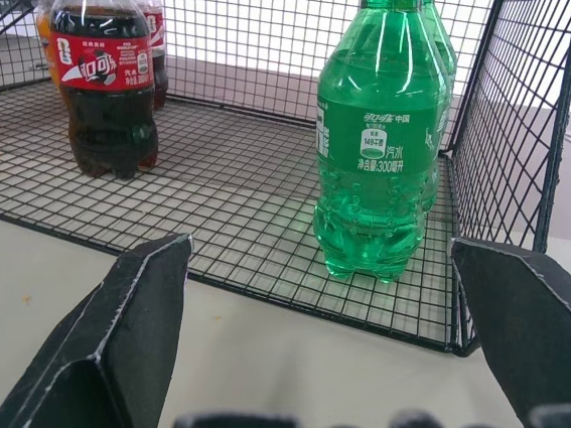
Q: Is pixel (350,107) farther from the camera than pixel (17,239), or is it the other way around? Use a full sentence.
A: Of the pair pixel (350,107) and pixel (17,239), the one farther out is pixel (17,239).
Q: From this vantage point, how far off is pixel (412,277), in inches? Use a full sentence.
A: The depth of pixel (412,277) is 9.2 inches.
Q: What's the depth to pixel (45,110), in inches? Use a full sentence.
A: The distance from the camera to pixel (45,110) comes out to 15.7 inches.
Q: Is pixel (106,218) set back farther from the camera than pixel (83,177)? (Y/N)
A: N
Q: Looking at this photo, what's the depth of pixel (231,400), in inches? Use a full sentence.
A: From the lens, pixel (231,400) is about 6.2 inches away.
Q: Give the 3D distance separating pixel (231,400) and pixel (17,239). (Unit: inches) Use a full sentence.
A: A string stretched from pixel (231,400) to pixel (17,239) would measure 6.5 inches.
